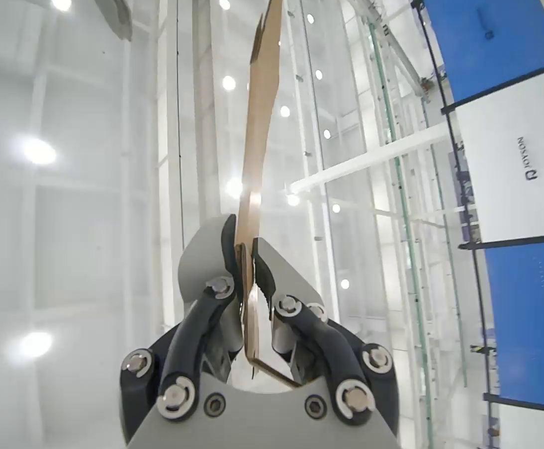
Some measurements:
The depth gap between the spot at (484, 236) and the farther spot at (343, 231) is 10.7 ft.
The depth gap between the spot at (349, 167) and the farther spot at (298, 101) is 3.9 ft.
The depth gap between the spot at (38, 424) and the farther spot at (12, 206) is 2.5 ft.
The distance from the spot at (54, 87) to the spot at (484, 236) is 19.7 ft.
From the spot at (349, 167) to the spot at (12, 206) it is 16.5 ft.
